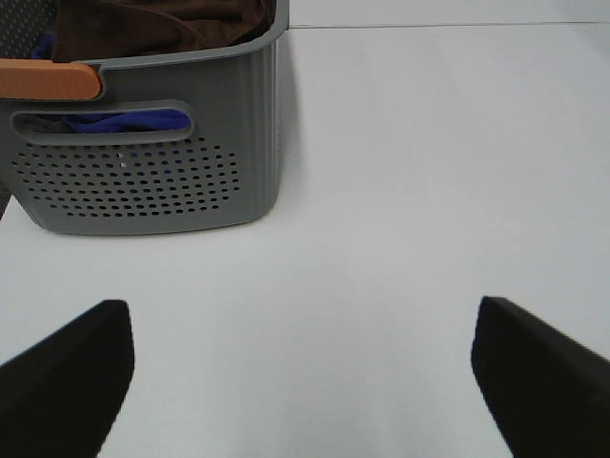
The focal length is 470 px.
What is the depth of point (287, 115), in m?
0.565
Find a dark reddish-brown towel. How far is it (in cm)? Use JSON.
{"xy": [162, 20], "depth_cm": 44.7}
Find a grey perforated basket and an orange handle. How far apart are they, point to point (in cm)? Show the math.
Grey perforated basket: pixel (143, 171), depth ≈ 37.1 cm
Orange handle: pixel (47, 81), depth ≈ 29.2 cm
Difference across the image ≈ 5.8 cm
Depth difference = 37.1 − 29.2 = 7.9 cm
Distance = √(difference across the image² + depth difference²) = √(5.8² + 7.9²) = 9.8 cm
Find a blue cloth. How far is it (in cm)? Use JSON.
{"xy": [123, 122], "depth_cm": 34.9}
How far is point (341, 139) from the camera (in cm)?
53.9
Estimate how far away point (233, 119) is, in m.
0.347
